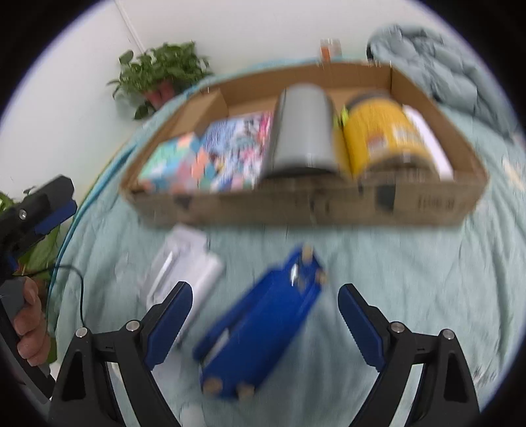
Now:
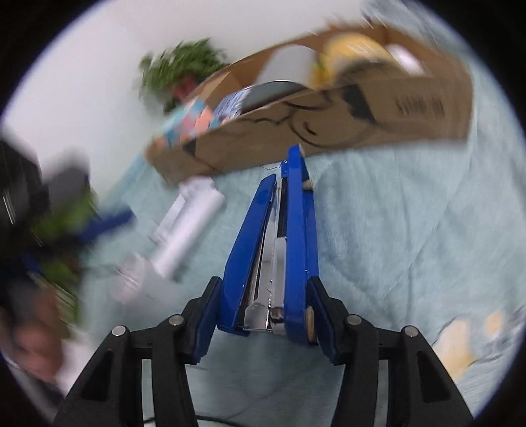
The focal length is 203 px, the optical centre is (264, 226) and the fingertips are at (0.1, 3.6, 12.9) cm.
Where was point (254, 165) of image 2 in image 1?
[254, 223]
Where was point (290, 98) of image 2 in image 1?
[323, 186]
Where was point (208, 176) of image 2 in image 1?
[198, 228]
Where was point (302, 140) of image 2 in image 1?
[317, 214]
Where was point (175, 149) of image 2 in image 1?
[164, 197]
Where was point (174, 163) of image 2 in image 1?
[159, 208]
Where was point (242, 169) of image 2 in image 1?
[240, 227]
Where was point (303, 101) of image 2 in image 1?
[335, 190]
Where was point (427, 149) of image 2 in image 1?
[429, 235]
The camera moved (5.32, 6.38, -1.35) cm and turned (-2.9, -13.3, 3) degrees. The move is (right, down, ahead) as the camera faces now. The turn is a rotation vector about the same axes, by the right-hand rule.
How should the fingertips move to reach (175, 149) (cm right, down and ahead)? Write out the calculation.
Match in image 1: (164, 197)
Lens distortion: too large to triangulate
Depth by eye ≈ 20.9 cm
Right of the camera ≈ -10.4 cm
Down from the camera ≈ -8.9 cm
From the fingertips = (right, down, depth) - fingertips = (-10.4, -8.9, 20.9) - (0.1, 3.6, 12.9) = (-10.5, -12.5, 8.0) cm
Is that point where the fingertips would close? no
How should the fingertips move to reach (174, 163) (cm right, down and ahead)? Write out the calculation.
Match in image 1: (159, 208)
Lens distortion: too large to triangulate
Depth by eye ≈ 23.3 cm
Right of the camera ≈ -11.6 cm
Down from the camera ≈ -8.1 cm
From the fingertips = (right, down, depth) - fingertips = (-11.6, -8.1, 23.3) - (0.1, 3.6, 12.9) = (-11.7, -11.7, 10.4) cm
Is that point where the fingertips would close? no
